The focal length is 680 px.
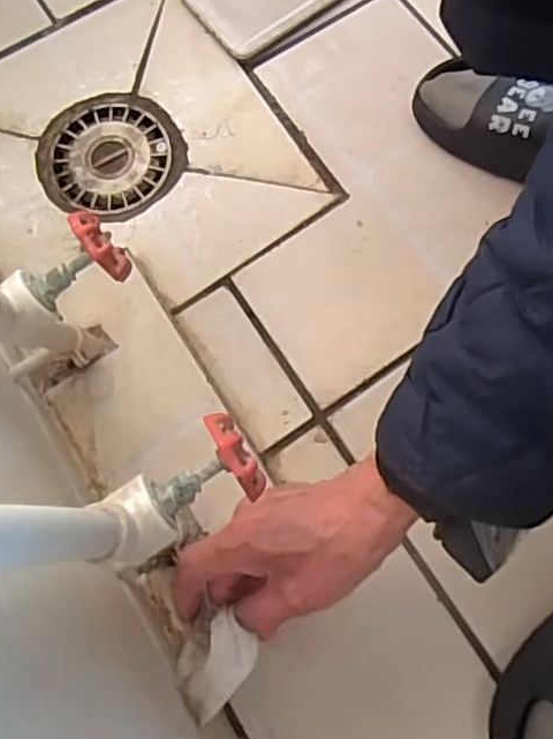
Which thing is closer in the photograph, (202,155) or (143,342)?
(143,342)

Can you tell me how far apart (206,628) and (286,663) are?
9.8 cm

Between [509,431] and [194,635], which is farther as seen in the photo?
[194,635]

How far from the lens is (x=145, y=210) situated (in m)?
0.593

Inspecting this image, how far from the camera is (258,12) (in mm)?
605

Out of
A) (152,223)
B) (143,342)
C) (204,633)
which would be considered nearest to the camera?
(204,633)

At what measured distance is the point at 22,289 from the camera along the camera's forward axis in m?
0.383

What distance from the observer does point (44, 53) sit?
1.981ft

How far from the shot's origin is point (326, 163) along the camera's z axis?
59.7 cm

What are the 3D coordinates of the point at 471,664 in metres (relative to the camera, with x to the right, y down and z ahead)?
(0.135, 0.197, 0.535)

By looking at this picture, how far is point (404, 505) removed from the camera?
39.0 centimetres

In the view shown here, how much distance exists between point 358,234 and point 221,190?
128 mm

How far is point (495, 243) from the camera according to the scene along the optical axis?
341 millimetres

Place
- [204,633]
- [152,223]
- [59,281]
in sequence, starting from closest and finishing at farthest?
[59,281] < [204,633] < [152,223]

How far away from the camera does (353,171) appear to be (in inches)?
23.45

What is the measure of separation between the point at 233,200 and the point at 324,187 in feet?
0.270

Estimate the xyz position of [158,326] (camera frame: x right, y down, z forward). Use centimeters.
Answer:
(-9.3, -3.7, 53.6)

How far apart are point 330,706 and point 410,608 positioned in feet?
0.279

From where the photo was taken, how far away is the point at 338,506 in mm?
405

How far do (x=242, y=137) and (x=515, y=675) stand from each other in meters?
0.461

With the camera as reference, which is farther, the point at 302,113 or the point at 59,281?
the point at 302,113

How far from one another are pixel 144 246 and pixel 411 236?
0.760 ft

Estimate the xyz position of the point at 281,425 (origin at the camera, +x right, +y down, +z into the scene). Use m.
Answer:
(0.003, 0.039, 0.561)
